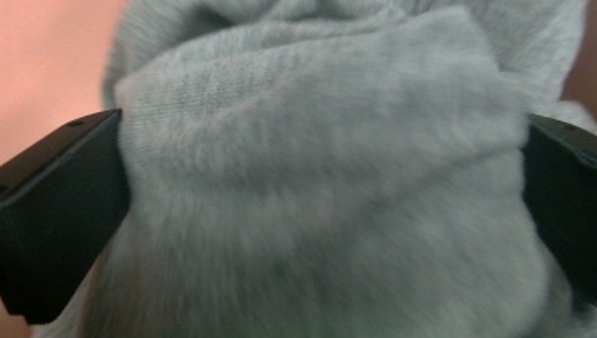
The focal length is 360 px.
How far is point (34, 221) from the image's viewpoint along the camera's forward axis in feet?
0.196

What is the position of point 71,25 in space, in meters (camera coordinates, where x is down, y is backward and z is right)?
(-0.052, -0.128, -0.083)

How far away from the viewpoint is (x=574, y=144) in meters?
0.072

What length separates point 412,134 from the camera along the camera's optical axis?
7.8 cm

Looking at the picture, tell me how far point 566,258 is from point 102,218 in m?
0.097

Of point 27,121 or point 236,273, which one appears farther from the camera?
point 27,121

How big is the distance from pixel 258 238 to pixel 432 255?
0.036 metres

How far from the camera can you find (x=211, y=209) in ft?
0.260

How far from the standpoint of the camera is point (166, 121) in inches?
3.28

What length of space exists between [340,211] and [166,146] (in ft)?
0.136

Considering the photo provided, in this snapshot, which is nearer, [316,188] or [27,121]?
[316,188]

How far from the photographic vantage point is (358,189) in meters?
0.077

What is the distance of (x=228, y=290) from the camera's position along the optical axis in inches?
2.96

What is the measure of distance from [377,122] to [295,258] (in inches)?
1.31

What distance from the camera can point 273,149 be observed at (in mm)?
77

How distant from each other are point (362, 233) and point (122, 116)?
6.1cm

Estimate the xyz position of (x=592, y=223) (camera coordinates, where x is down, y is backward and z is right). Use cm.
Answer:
(1.0, -6.9, 5.5)

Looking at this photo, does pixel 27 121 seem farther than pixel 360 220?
Yes

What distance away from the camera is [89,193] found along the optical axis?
0.240 ft

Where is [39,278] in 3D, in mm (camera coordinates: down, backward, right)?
(19, -61, -45)

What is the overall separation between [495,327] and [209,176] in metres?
0.066
